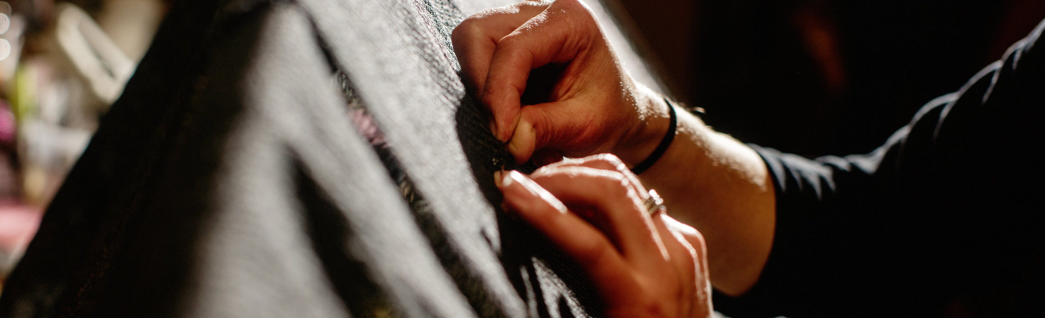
### Work out how far the black elastic bracelet at (659, 147) is from the camera's viewpoint.
approx. 36.5 cm

